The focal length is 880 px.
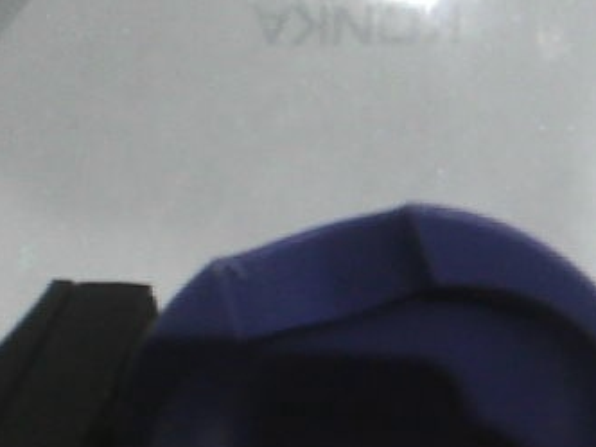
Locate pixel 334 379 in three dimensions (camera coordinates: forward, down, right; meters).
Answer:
(0.089, 0.015, 0.004)

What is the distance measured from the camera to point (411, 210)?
0.09 metres

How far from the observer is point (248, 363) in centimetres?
8.8

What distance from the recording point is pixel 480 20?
0.469ft

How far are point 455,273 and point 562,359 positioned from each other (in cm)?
1.4

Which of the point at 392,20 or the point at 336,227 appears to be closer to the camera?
the point at 336,227

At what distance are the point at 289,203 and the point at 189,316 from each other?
6.8 cm

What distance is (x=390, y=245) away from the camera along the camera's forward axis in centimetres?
8.6

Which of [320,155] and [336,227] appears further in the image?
[320,155]

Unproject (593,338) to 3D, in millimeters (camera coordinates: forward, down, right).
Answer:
(85, 11, 29)

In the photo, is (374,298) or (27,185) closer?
(374,298)

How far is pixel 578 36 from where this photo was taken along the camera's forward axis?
0.14 m

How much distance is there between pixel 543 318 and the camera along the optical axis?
86 mm

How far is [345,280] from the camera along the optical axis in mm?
86

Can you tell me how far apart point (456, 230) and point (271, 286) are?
0.02 metres

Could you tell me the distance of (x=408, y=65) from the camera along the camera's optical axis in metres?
0.15

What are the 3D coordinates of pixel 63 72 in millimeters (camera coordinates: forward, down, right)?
(152, -25, -39)

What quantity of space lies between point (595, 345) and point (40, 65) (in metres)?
0.10

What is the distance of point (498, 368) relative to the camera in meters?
0.09
